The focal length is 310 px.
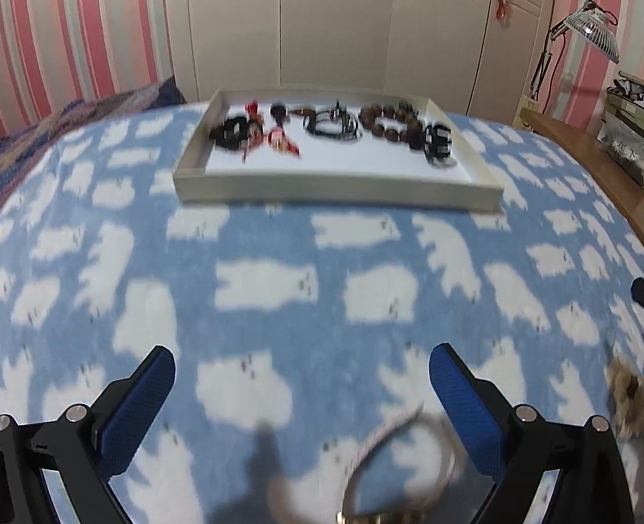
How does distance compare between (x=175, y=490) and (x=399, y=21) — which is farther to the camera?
(x=399, y=21)

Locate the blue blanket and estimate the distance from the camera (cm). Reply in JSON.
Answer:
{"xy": [280, 293], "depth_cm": 21.8}

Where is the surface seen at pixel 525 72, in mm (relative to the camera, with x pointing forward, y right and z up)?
(986, 942, 850)

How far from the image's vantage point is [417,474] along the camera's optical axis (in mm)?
143

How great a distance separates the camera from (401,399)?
175 millimetres

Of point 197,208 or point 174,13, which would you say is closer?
point 197,208

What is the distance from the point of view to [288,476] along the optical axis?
5.51 inches

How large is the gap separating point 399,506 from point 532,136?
25.79 inches

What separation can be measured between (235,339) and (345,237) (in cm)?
12.3

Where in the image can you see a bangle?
[401, 474]

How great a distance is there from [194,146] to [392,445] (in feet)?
1.05

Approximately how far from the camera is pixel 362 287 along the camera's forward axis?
227 mm

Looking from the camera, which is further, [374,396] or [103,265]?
[103,265]

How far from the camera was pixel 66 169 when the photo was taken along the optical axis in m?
0.30

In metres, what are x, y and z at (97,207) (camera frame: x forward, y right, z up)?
(0.258, -0.232, 0.058)

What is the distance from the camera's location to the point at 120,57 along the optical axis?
1.17 meters

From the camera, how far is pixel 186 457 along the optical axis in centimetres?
13.8

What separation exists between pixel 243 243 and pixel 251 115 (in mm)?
238

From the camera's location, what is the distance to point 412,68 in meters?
1.01
